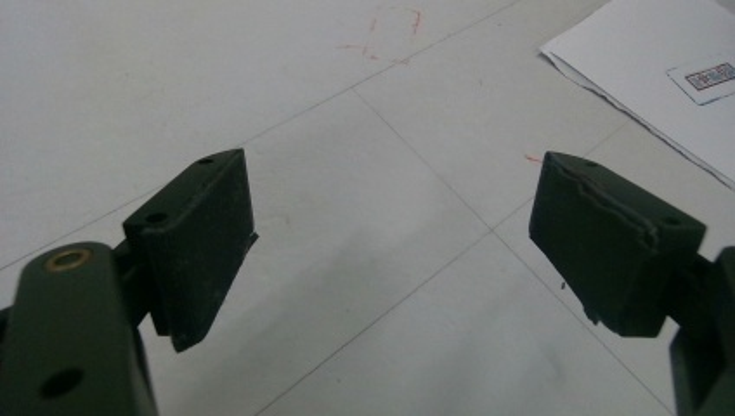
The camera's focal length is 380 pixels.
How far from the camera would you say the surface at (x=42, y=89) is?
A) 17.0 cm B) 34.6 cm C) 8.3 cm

A

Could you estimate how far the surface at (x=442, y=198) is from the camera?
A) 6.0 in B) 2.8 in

A

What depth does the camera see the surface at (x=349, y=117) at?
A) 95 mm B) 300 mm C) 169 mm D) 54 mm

C

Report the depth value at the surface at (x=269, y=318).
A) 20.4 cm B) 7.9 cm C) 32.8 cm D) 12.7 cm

D

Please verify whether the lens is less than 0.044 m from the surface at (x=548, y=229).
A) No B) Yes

A

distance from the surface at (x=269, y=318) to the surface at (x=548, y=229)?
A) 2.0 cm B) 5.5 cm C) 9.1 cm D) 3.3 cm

C

